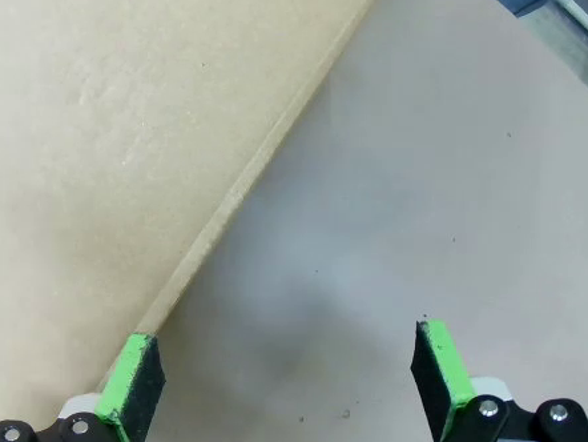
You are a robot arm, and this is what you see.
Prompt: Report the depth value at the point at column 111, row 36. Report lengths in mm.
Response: 135

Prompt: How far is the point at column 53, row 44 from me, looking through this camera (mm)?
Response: 128

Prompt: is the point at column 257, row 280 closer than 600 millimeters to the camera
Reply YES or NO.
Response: YES

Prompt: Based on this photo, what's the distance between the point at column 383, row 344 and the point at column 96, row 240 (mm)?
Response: 185

